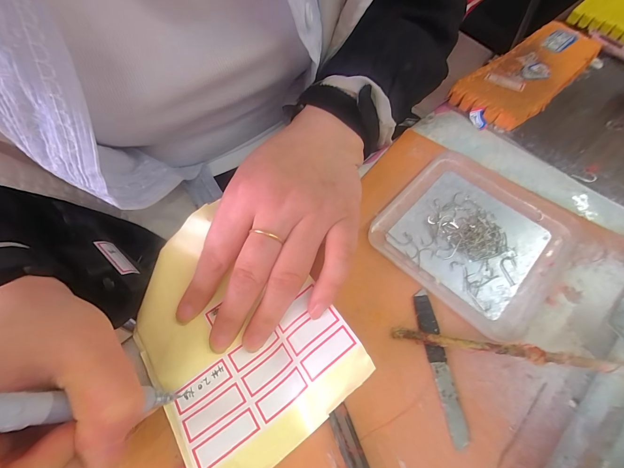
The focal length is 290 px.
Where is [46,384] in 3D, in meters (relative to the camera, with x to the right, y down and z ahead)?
(-0.105, 0.060, 0.113)

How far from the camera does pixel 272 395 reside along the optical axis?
154 mm

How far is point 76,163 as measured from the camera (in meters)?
0.14

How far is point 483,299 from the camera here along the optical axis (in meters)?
0.18

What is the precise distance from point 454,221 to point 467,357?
0.299ft

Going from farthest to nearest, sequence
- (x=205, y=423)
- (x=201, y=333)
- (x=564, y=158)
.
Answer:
(x=564, y=158)
(x=201, y=333)
(x=205, y=423)

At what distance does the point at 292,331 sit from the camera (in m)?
0.16

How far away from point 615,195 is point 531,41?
0.632 ft

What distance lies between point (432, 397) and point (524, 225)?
137mm

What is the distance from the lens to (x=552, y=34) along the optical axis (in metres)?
0.31

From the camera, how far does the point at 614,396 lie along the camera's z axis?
0.14 m

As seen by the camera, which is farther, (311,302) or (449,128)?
(449,128)

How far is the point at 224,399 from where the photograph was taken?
0.15 m

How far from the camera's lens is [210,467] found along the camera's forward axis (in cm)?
13.3

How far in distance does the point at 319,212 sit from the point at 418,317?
0.09m

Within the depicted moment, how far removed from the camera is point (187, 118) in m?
0.21

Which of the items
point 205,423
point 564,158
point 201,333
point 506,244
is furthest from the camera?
point 564,158

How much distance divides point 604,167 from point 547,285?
0.461ft

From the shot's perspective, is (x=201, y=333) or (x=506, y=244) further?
(x=506, y=244)

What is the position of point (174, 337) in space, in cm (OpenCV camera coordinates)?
(-8.3, 6.3, 17.3)

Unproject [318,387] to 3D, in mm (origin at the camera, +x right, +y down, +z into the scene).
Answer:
(3, 78, 145)

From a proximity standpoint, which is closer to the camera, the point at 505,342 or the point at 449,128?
the point at 505,342

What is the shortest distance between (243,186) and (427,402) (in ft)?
0.51
